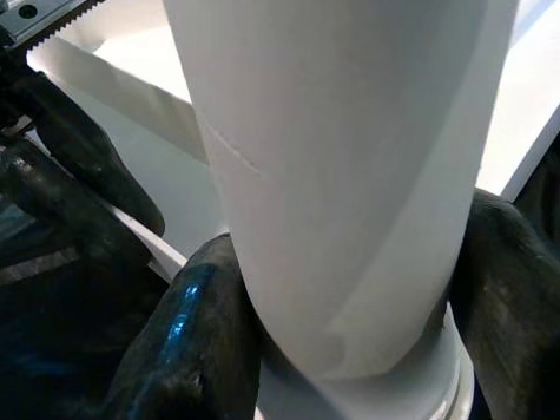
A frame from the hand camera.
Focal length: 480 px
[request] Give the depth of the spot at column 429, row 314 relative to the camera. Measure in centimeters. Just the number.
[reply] 7.2
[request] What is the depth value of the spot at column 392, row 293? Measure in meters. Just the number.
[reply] 0.063
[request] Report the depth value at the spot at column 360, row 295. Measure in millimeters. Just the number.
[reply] 63
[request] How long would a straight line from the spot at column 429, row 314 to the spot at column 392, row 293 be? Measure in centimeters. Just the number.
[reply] 1.2
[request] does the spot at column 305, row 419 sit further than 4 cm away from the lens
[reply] yes
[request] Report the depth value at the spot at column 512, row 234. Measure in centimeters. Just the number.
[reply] 6.7
